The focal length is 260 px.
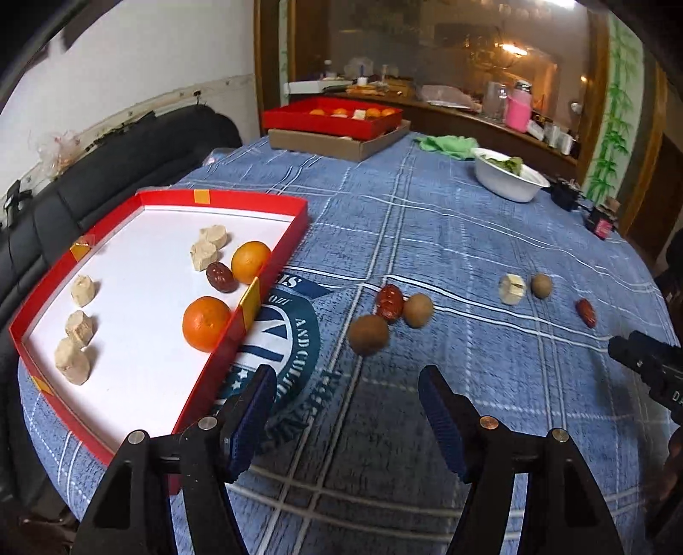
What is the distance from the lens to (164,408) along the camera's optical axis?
0.399ft

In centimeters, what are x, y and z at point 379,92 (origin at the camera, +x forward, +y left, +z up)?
(74.4, -13.6, 78.9)

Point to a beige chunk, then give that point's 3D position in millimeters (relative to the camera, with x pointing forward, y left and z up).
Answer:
(512, 289), at (182, -138, 11)

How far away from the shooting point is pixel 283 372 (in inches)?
5.98

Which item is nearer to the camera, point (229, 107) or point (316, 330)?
point (316, 330)

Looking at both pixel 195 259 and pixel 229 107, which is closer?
pixel 195 259

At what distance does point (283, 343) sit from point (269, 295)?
0.154 ft

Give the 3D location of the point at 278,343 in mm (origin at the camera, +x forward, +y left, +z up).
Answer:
(164, 41, -26)

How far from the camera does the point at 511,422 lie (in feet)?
0.42

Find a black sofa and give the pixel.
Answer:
(107,171)

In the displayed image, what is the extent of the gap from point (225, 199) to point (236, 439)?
26.6 cm

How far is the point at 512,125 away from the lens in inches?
22.04

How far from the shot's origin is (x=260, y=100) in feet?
3.42

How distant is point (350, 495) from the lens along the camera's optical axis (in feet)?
0.35

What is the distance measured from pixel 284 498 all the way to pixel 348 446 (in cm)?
4.5

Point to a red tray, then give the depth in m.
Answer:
(273, 261), 0.188 m

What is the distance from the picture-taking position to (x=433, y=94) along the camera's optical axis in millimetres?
743

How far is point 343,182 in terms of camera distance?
0.33 meters

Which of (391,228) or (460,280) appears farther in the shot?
(391,228)

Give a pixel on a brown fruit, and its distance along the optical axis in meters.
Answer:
[541,285], 0.193 meters

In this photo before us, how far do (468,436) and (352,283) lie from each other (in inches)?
5.97

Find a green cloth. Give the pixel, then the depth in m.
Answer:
[446, 143], 0.471 m

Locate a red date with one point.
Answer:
(586, 313)
